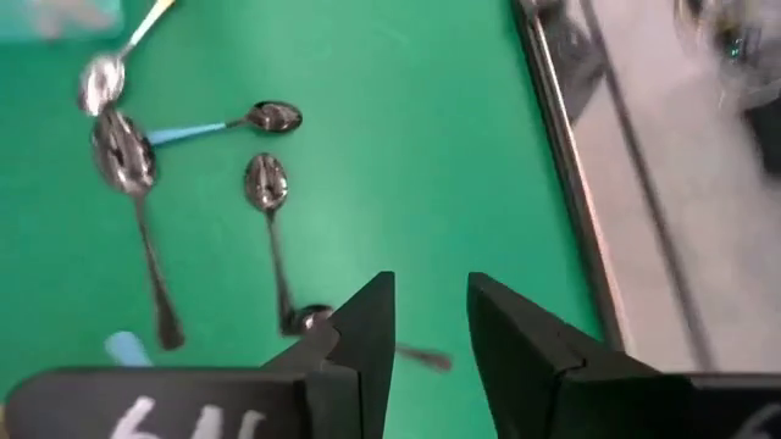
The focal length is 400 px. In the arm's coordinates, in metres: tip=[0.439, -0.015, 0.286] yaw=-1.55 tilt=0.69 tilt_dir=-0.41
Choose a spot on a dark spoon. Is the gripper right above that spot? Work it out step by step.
Dark spoon: at (262, 183)
Going straight down, the gripper lands at: (307, 313)
Offset right in the picture ≈ -0.051 m
Offset up in the picture ≈ 0.118 m
Picture right, in the arm's axes = (cos(yaw), sin(yaw)) = (cos(-1.55), sin(-1.55)) = (0.021, -1.000)
Picture up, in the arm's axes = (-sin(yaw), cos(yaw)) = (1.000, 0.021)
Move = offset right × picture right + offset up × picture up = -0.051 × (0.021, -1.000) + 0.118 × (1.000, 0.021) = (0.117, 0.053) m
Goal = tip + move = (0.439, -0.015) + (0.117, 0.053) = (0.556, 0.038) m
Distance to move = √(0.117² + 0.053²) = 0.128 m
Lined up (within 0.02 m)? 0.128 ≥ 0.02, so no
